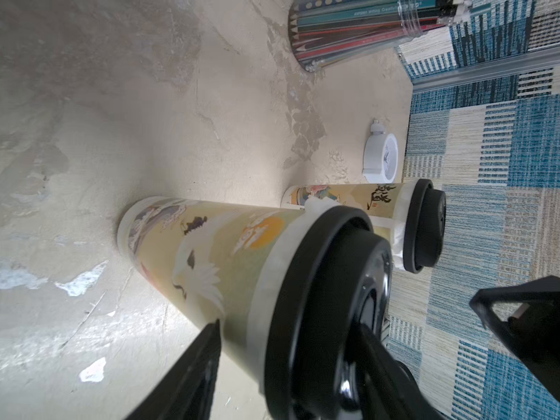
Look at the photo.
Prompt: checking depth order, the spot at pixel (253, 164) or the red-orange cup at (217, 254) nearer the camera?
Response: the red-orange cup at (217, 254)

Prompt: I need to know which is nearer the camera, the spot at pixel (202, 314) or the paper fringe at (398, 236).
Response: the spot at pixel (202, 314)

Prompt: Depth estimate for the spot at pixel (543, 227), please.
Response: 546mm

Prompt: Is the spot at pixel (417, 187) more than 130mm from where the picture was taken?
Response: yes

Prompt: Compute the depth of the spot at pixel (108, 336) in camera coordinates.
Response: 194mm

